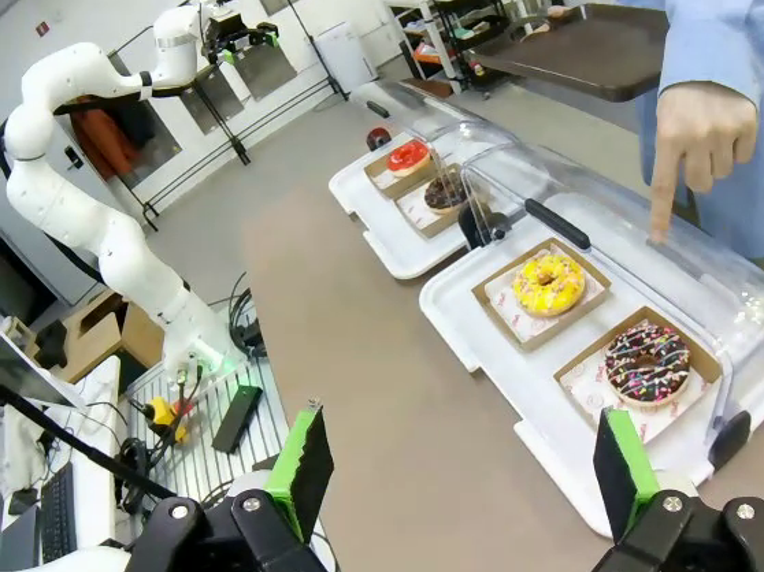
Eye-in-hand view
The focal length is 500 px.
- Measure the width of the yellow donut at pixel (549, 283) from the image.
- Approx. 9.5 cm.
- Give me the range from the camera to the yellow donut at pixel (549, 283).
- Approx. 63.9 cm.
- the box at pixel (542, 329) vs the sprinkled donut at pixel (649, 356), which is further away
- The box.
